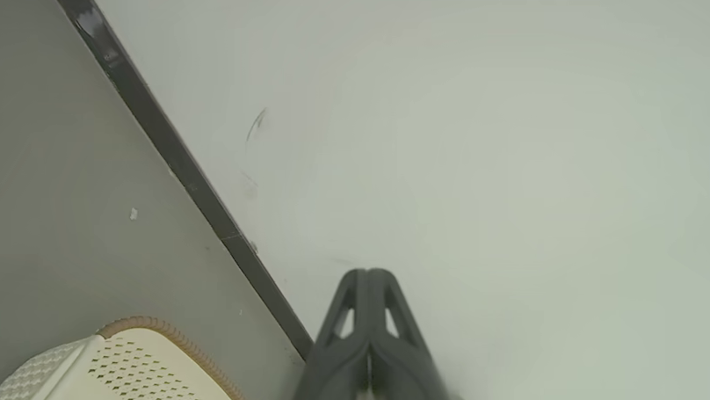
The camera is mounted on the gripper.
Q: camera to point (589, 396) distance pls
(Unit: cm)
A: about 73.0 cm
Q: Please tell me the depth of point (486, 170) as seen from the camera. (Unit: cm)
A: about 55.8 cm
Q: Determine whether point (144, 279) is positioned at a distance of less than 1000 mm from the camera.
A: yes
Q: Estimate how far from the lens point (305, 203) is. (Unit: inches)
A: about 25.7 in
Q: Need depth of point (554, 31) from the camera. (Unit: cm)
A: about 45.6 cm
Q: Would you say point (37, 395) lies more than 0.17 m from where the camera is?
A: yes
